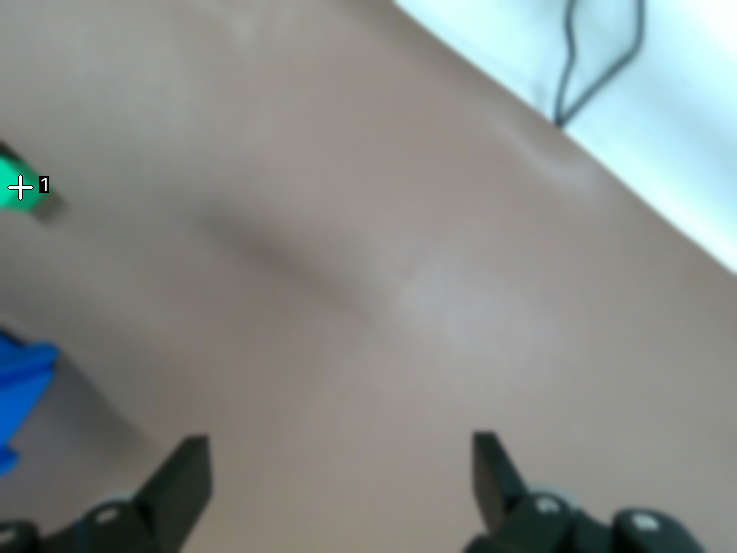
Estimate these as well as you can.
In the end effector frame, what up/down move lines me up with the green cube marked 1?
Up 11.6 cm
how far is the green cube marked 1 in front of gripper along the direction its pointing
Roughly 28.0 cm
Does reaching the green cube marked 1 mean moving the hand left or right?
Left
